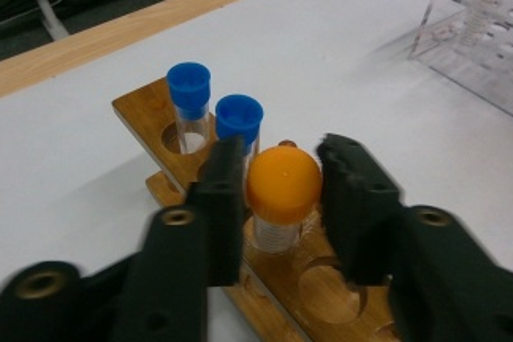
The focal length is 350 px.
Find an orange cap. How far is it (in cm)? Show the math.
Location: (282, 174)
Edges: (284, 146), (284, 224)
Apparent size = 224 - 146 = 78 px
Real size ≈ 1.9 cm
Distance from the camera = focal length × real size / apparent size = 350 × 1.9 / 78 = 8.5 cm
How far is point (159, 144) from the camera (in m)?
0.16
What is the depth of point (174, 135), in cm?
16.4
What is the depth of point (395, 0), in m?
0.41
